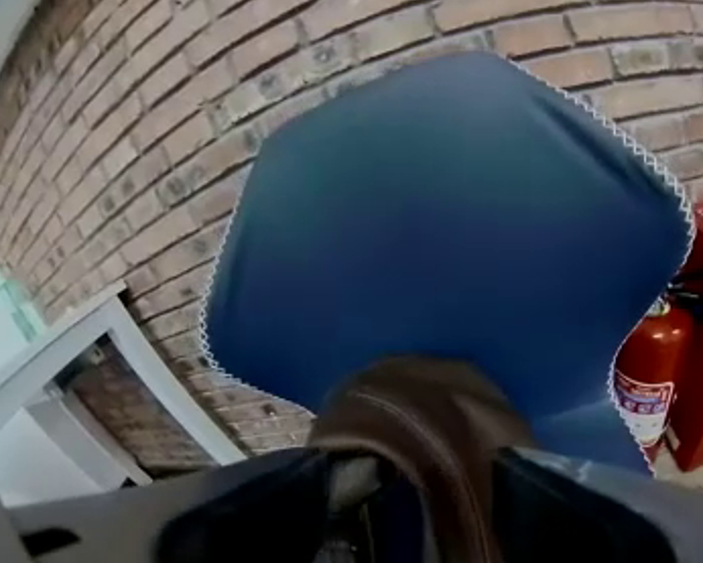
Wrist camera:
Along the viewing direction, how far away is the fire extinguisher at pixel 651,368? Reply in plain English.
Relative to the camera, the fire extinguisher at pixel 651,368 sits at a depth of 333 mm.
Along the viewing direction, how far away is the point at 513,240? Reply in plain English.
Relative to the camera, the point at 513,240 sits at a depth of 230 mm.
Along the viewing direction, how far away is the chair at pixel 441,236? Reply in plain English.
Relative to the camera, the chair at pixel 441,236 sits at a depth of 252 mm.
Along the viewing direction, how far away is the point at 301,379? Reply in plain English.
Relative to the camera, the point at 301,379 sits at a depth of 333 mm.
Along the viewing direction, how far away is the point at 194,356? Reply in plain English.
Relative to the camera, the point at 194,356 sits at a depth of 707 mm.
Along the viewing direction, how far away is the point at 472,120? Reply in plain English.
Relative to the camera, the point at 472,120 sits at a depth of 232 mm.
